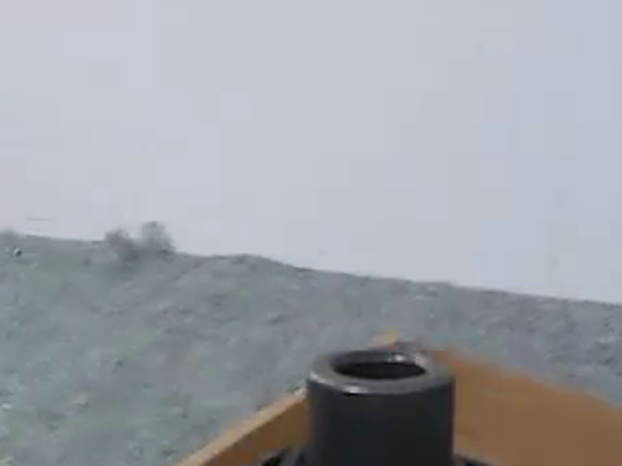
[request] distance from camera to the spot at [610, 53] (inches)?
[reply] about 13.5 in
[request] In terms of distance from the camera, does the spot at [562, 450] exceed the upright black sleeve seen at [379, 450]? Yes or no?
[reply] yes
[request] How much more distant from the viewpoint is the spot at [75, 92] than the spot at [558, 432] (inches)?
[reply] about 9.1 in
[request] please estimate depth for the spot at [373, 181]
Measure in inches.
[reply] about 16.5 in
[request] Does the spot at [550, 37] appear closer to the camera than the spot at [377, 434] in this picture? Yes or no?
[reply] no
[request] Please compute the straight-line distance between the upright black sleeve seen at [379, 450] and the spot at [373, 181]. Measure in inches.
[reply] about 12.5 in
